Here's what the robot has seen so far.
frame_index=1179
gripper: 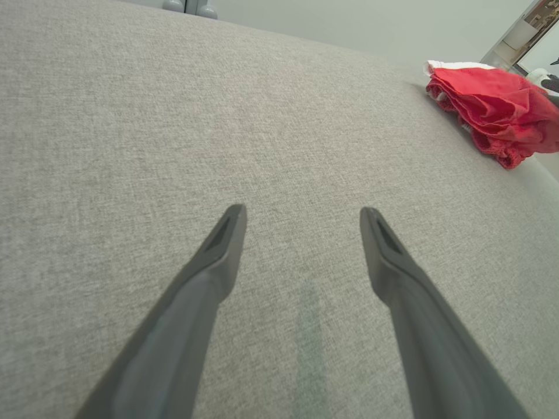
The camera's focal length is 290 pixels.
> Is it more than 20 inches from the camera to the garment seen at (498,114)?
no
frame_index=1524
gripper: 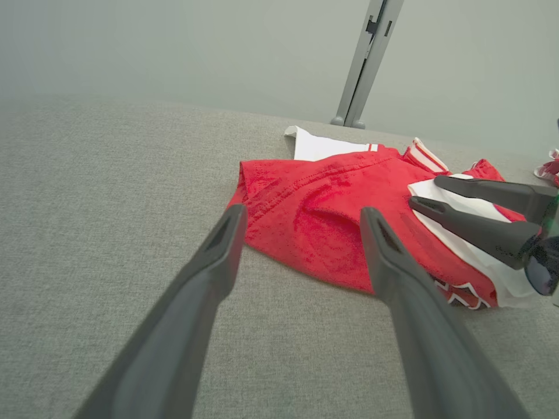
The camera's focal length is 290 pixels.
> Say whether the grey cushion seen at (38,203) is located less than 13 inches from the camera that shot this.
yes
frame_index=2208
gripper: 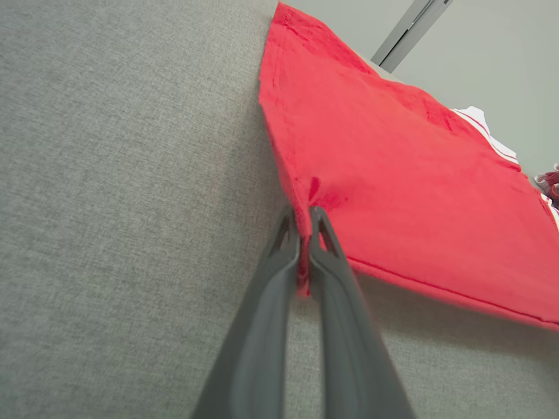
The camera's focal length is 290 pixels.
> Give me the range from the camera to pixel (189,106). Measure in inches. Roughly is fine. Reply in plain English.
It's roughly 7 inches from the lens.
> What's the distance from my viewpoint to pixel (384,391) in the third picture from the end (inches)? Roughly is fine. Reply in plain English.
It's 5 inches away.
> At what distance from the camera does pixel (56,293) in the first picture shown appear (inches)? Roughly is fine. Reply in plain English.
Maybe 4 inches.
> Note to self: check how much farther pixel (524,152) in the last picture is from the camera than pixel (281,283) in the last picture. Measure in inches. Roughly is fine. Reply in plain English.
Around 33 inches, I think.
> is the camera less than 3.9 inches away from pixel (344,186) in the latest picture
no
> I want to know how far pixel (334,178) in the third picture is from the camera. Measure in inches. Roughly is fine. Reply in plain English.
About 8 inches.
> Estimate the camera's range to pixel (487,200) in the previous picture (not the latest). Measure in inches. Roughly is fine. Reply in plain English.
That's 8 inches.
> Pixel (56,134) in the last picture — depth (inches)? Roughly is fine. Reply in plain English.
That's 5 inches.
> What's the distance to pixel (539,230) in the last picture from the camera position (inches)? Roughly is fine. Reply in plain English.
It's about 12 inches away.
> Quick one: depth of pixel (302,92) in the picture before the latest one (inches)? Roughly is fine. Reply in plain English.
That's 30 inches.
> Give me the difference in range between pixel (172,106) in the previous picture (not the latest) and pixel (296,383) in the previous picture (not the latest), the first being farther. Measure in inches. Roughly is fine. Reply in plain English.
Looks like 9 inches.
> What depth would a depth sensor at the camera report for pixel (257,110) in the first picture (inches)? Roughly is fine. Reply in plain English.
I'd say 8 inches.
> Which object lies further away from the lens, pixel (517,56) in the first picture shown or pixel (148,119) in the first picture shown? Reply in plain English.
I'd go with pixel (517,56) in the first picture shown.
